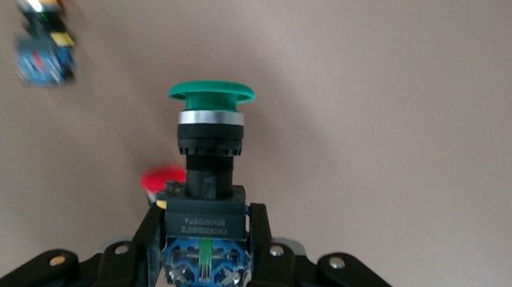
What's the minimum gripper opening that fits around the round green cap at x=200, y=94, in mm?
12 millimeters
